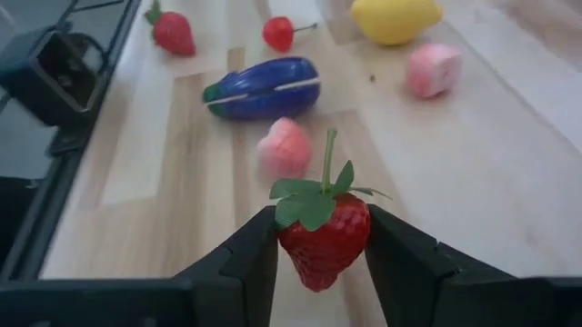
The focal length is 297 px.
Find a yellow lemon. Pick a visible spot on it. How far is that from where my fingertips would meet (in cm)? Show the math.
Where the fingertips would meet: at (321, 215), depth ≈ 10.9 cm
Yellow lemon: at (395, 18), depth ≈ 19.9 cm
Forward = object depth − fingertip depth = 19.9 − 10.9 = 9.0 cm
Right of the fingertips ≈ 5.9 cm
Down from the fingertips ≈ -11.8 cm
Straight-line distance = √(forward² + right² + down²) = √(9.0² + 5.9² + (-11.8)²) = 16.0 cm
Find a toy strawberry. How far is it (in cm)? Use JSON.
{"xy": [324, 238], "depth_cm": 9.0}
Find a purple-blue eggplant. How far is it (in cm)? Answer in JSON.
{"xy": [262, 88], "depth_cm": 17.1}
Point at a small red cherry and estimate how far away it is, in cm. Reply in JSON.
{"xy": [278, 33], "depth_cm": 22.3}
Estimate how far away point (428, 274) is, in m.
0.06
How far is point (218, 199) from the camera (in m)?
0.16
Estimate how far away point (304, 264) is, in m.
0.10
